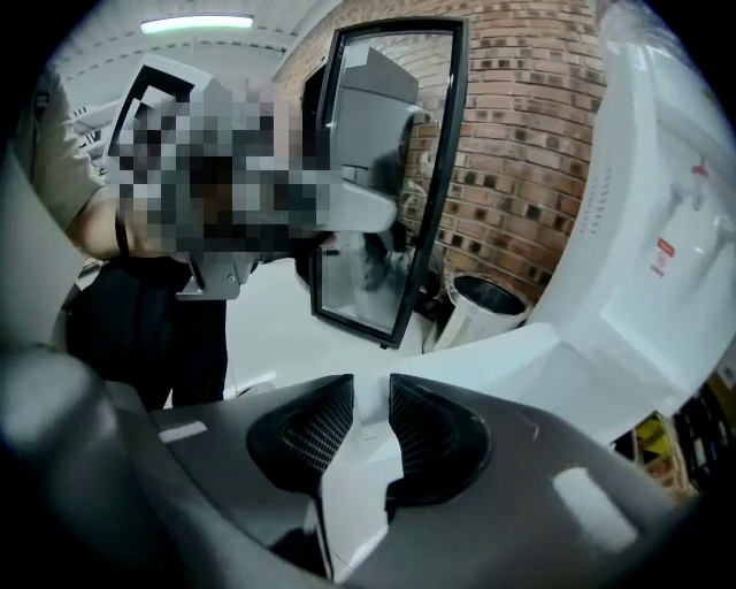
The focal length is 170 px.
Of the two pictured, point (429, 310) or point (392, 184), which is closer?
point (392, 184)

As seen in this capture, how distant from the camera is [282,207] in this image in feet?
0.265

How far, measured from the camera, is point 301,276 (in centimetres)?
91.3

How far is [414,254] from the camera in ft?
1.458

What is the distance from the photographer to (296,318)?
69.5cm

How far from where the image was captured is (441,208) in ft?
1.176

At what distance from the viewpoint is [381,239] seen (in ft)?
1.855

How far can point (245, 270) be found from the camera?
0.360ft

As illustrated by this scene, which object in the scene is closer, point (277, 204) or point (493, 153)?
point (277, 204)

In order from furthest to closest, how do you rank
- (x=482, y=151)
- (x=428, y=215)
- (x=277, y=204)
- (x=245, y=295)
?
1. (x=245, y=295)
2. (x=482, y=151)
3. (x=428, y=215)
4. (x=277, y=204)

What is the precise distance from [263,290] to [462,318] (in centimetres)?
88.9

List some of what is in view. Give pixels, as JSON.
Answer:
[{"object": "white door", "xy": [539, 368]}]

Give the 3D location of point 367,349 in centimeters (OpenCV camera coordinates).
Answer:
(-1.2, 21.3, 61.6)

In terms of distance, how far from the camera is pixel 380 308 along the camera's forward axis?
62.0 cm

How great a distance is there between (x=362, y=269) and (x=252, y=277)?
0.717 metres

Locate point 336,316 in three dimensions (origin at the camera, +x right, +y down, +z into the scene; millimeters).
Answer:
(-135, 102, 670)

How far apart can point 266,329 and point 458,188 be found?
91.6 centimetres

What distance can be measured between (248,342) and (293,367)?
8.53 inches
